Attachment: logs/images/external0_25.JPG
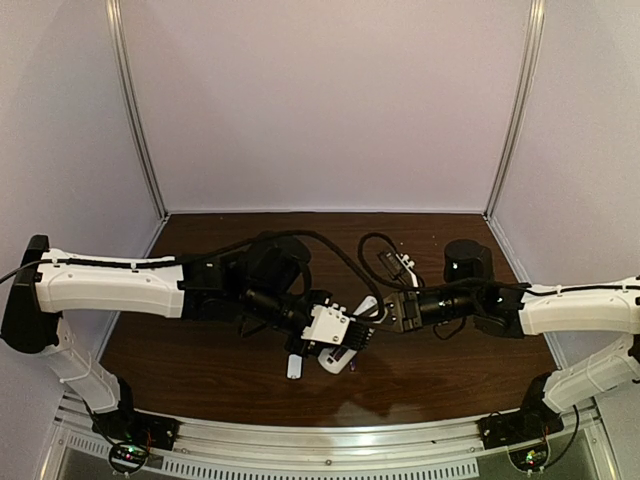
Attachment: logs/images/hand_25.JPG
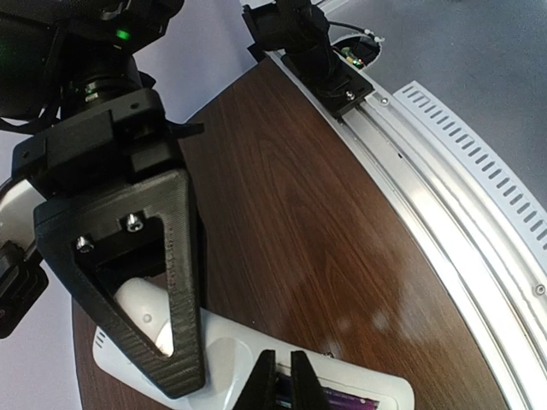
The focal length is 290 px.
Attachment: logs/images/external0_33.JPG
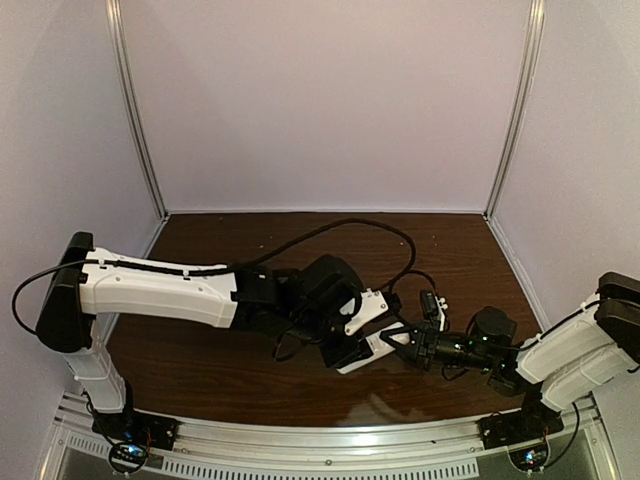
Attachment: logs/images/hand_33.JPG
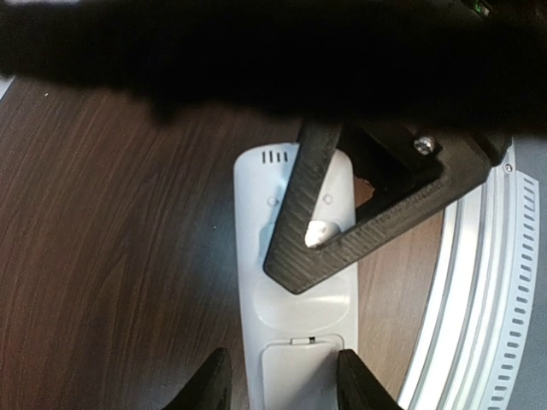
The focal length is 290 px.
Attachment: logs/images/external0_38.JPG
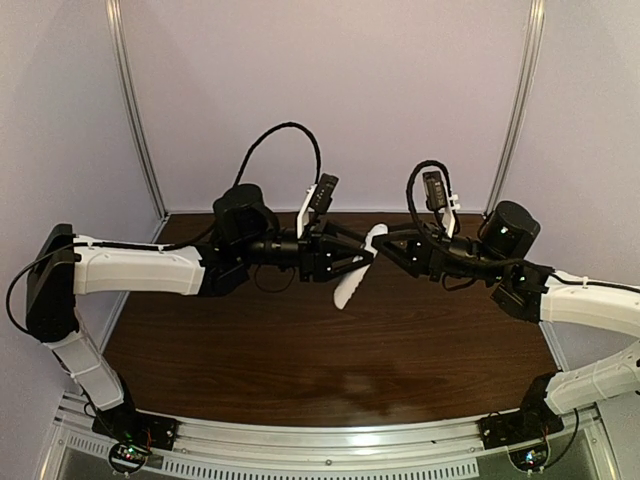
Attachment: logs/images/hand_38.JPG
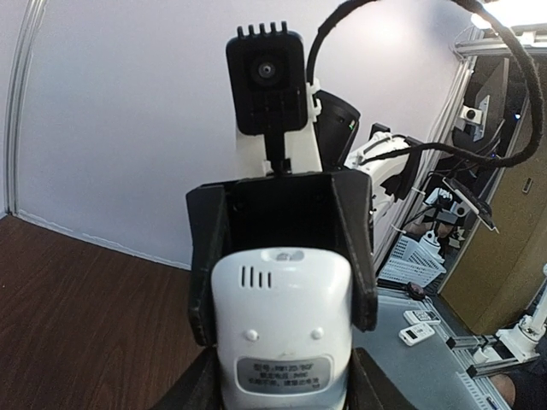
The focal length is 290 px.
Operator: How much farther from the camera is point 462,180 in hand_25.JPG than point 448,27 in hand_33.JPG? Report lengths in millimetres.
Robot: 188
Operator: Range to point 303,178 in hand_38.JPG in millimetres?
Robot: 137
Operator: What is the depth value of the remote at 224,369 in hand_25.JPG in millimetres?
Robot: 91
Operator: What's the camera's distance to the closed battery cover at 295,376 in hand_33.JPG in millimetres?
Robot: 90
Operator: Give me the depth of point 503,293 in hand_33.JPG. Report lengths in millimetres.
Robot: 212
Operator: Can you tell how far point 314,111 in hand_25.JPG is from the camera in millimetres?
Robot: 383
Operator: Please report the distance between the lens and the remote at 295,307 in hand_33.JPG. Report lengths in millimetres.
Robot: 94
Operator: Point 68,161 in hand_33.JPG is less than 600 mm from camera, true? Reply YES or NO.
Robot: YES
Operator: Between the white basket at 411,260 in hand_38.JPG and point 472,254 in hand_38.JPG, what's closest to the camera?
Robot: white basket at 411,260 in hand_38.JPG
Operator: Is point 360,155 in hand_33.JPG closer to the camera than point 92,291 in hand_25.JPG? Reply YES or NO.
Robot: NO
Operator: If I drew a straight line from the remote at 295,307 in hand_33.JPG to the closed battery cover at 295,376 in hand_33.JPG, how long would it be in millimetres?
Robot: 26
